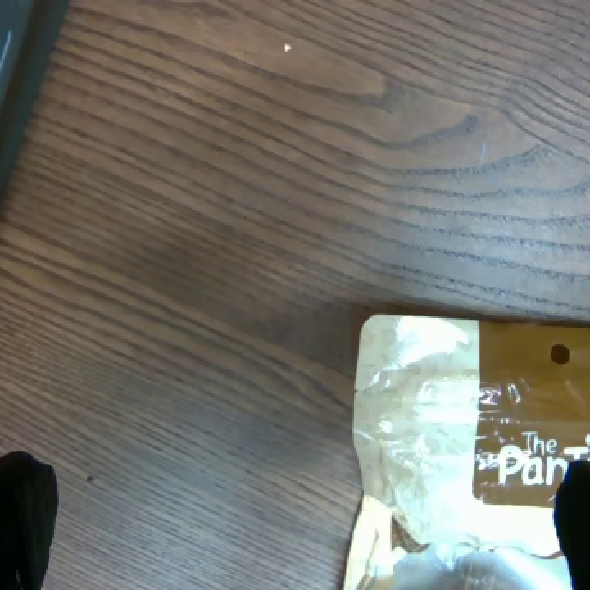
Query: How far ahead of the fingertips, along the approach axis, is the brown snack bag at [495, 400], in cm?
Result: Looks like 8.2 centimeters.
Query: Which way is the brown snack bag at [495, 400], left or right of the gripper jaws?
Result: Going by the photo, right.
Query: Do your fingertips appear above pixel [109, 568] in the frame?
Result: Yes.
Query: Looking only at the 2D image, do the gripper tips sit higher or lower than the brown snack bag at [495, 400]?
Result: The gripper tips are lower in the 2D image.
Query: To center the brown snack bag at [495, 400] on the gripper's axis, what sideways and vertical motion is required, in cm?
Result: Go 7.1 centimeters to the right and 4.4 centimeters down.
